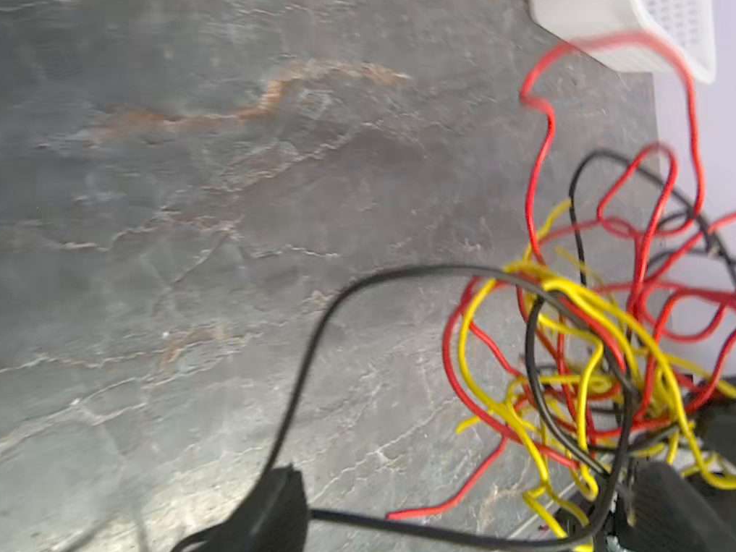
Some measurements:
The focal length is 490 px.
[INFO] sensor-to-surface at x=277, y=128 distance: 10 inches.
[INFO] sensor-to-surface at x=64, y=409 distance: 8 inches.
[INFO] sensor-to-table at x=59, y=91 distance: 8 inches.
